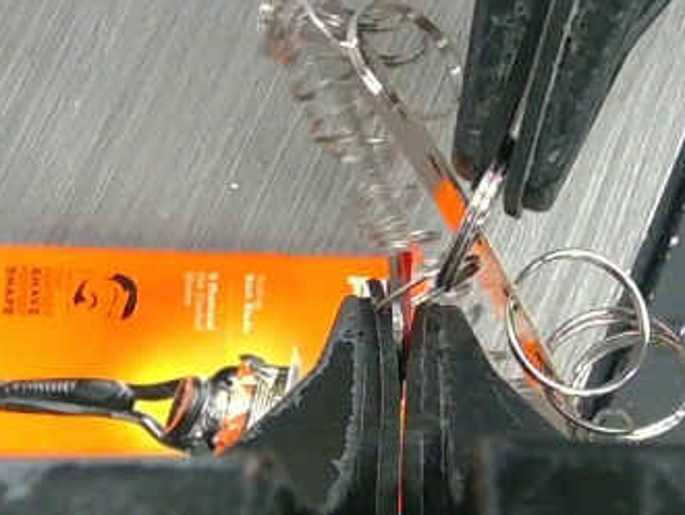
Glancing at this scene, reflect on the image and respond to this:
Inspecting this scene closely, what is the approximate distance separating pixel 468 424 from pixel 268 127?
11.14 inches

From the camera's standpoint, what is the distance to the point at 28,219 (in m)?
0.36

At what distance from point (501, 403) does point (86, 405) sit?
0.26 metres

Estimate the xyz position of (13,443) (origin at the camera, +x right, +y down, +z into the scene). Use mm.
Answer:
(-124, 70, 326)

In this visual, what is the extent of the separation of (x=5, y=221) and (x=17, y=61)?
0.07 m

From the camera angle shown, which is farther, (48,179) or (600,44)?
(48,179)

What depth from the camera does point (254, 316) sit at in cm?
32.7

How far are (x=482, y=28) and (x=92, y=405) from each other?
0.27m

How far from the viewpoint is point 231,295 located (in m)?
0.33

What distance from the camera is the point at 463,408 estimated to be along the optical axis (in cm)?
9.3

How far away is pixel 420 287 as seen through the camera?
0.459ft

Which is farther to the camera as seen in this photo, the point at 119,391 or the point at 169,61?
the point at 169,61

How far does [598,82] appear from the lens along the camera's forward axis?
89mm

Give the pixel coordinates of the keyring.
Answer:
(619, 381)

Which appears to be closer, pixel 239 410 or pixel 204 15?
pixel 239 410

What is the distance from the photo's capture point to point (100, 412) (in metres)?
0.33

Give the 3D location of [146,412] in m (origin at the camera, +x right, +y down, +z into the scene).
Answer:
(-0.075, 0.059, 0.327)

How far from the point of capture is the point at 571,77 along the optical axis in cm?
8.9
